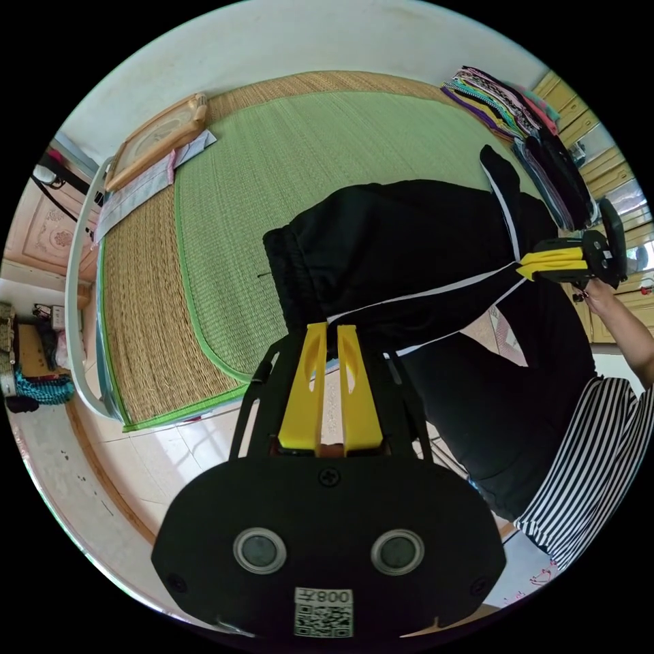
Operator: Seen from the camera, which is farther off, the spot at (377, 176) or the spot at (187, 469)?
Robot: the spot at (187, 469)
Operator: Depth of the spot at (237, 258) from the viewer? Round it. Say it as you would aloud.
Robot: thirty centimetres
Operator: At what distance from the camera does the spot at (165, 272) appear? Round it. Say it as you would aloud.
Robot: twenty-nine centimetres
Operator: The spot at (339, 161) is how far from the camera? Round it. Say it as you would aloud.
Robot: thirty-one centimetres
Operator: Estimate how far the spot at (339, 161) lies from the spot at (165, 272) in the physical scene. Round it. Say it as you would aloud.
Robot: forty-three centimetres
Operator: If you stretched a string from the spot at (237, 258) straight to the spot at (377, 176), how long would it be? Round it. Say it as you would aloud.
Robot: thirty-three centimetres
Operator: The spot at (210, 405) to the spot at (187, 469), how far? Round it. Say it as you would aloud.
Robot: one hundred twenty-one centimetres
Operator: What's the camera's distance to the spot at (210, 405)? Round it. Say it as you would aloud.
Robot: twenty-nine centimetres
